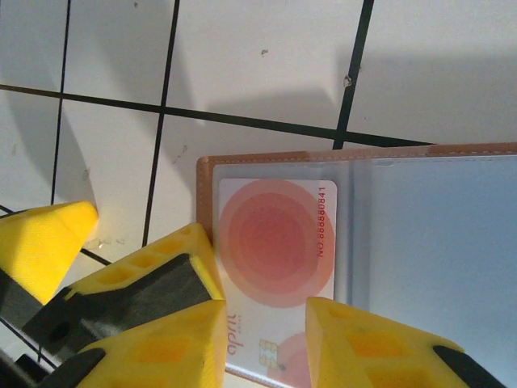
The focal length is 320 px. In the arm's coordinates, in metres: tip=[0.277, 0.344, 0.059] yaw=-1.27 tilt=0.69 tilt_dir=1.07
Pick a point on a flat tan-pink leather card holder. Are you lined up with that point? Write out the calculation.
Flat tan-pink leather card holder: at (437, 242)
Going straight down, the gripper lands at: (313, 284)
Gap right in the picture ≈ 0.044 m
Gap up in the picture ≈ 0.019 m
Picture right, in the arm's axes = (cos(yaw), sin(yaw)) = (cos(-1.27), sin(-1.27)) = (0.296, -0.955)
Picture up, in the arm's axes = (-sin(yaw), cos(yaw)) = (0.955, 0.296)
Move = gap right * picture right + gap up * picture up = 0.044 * (0.296, -0.955) + 0.019 * (0.955, 0.296) = (0.031, -0.036) m
New position = tip + move = (0.277, 0.344) + (0.031, -0.036) = (0.308, 0.308) m
Length of the move = sqrt(0.031^2 + (-0.036)^2) = 0.048 m
Lined up (within 0.02 m)? 0.048 >= 0.02, so no
